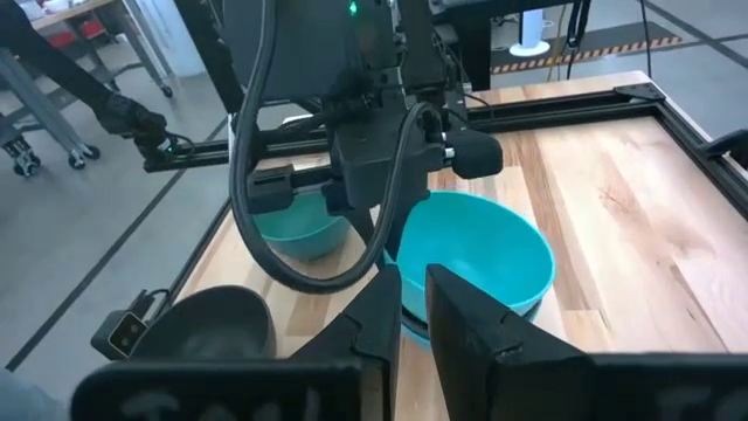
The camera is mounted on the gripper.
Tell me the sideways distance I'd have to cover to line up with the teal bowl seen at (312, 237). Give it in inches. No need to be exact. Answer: For the teal bowl seen at (312, 237): 3 inches to the left.
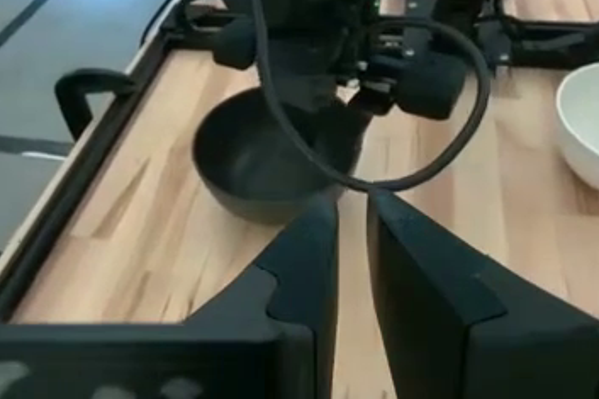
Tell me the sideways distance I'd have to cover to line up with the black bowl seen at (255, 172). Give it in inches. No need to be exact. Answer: For the black bowl seen at (255, 172): 2 inches to the left.
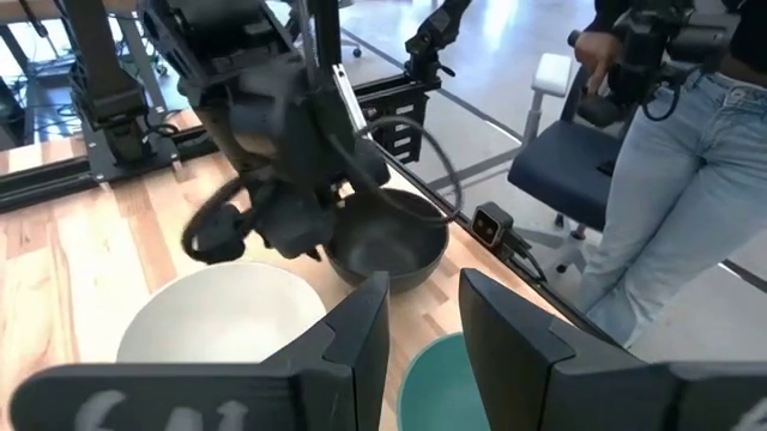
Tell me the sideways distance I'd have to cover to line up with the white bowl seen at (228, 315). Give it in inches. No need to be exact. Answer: For the white bowl seen at (228, 315): 6 inches to the left.
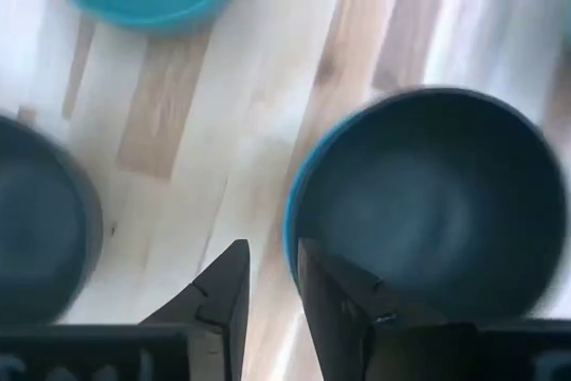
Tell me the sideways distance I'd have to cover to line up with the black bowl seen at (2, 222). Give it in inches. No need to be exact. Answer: For the black bowl seen at (2, 222): 8 inches to the left.
